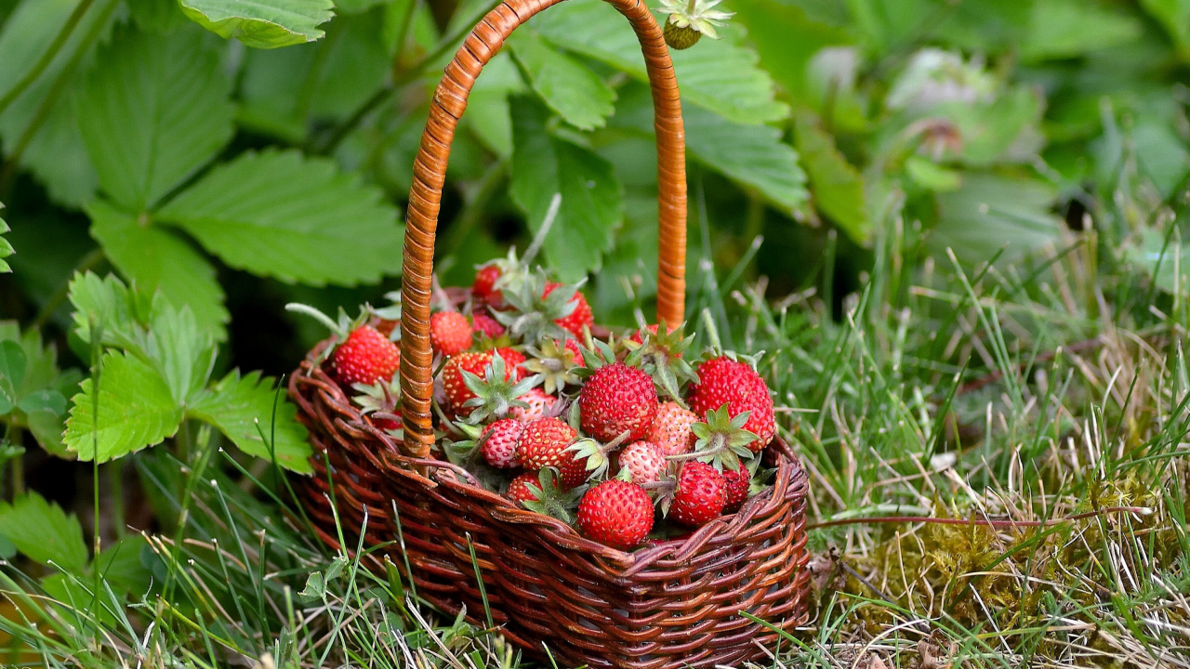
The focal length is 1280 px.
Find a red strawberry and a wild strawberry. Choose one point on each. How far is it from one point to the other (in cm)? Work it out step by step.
Red strawberry: pixel (735, 397), depth ≈ 30.0 cm
Wild strawberry: pixel (357, 347), depth ≈ 32.0 cm
Gap across the image ≈ 9.3 cm
Depth gap = 32.0 - 30.0 = 2.0 cm
Total distance = √(gap across the image² + depth gap²) = √(9.3² + 2.0²) = 9.5 cm
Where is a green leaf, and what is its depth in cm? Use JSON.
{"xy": [292, 220], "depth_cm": 39.3}
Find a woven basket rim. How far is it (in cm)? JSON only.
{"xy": [547, 521], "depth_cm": 27.1}
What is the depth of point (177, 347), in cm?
33.2
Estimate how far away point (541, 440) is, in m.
0.289
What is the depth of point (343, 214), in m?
0.399
